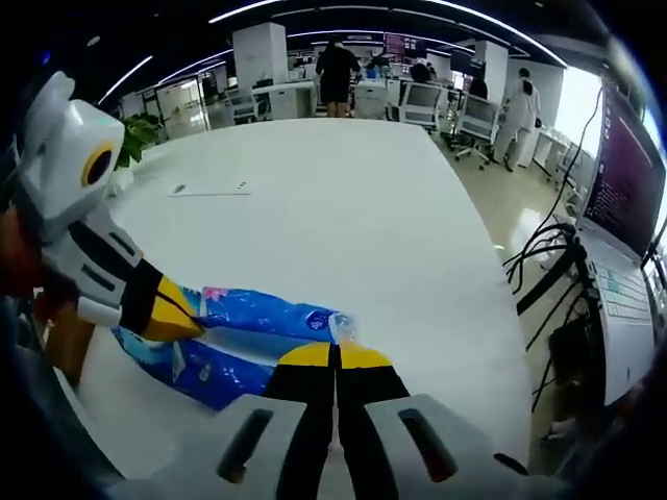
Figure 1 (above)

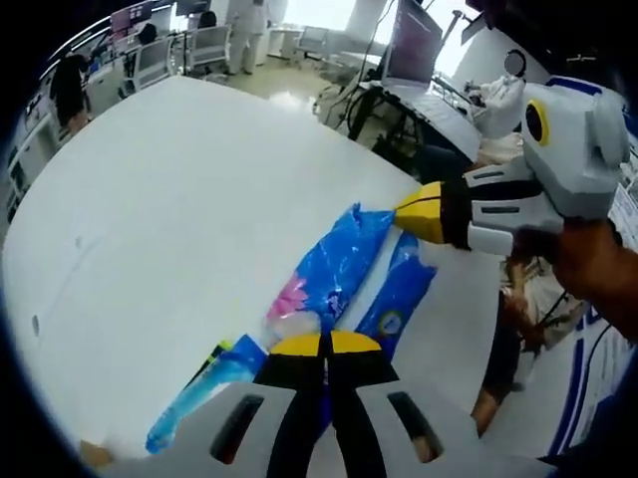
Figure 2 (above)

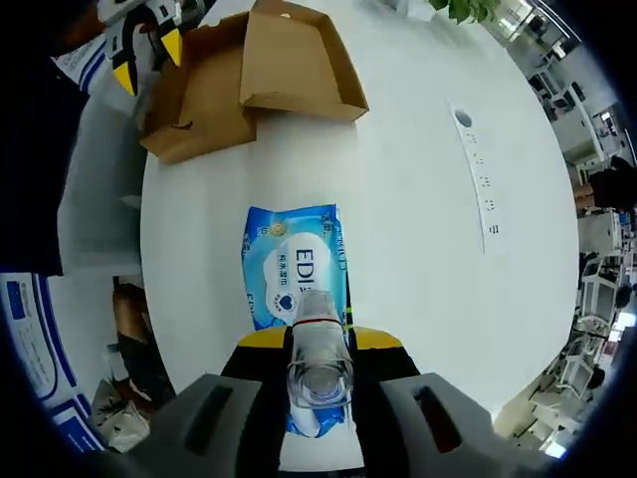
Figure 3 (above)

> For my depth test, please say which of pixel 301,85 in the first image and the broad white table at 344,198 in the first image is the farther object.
Pixel 301,85 in the first image.
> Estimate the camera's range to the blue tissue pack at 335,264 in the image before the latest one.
130 mm.
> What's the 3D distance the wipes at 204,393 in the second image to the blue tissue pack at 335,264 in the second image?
145 mm.
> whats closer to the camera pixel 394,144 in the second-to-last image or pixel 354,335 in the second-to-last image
Pixel 354,335 in the second-to-last image.
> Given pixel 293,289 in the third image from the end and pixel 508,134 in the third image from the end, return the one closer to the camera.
Pixel 293,289 in the third image from the end.
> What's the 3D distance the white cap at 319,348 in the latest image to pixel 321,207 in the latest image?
166 mm.
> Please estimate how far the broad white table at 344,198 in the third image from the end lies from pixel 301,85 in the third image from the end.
3044 mm.
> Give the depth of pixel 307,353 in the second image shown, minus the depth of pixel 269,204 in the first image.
-297 mm.
